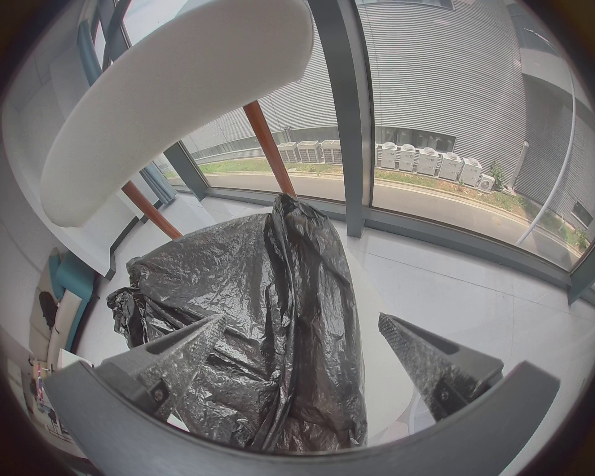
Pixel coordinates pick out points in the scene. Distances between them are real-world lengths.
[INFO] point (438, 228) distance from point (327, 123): 64 centimetres
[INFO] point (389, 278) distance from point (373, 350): 27 centimetres
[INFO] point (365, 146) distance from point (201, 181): 147 centimetres
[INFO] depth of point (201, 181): 135 centimetres
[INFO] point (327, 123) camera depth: 53 centimetres
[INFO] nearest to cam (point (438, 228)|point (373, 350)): point (373, 350)
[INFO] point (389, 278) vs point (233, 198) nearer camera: point (389, 278)
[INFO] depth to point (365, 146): 43 centimetres
